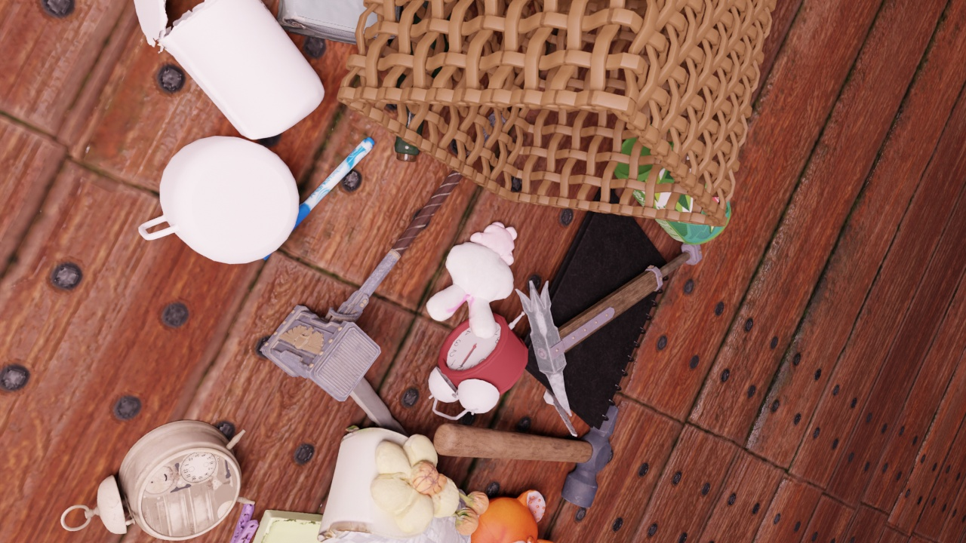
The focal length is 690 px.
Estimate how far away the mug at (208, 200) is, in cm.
52.8
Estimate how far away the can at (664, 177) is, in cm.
80.3
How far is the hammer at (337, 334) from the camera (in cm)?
63.1
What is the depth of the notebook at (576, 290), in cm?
79.6
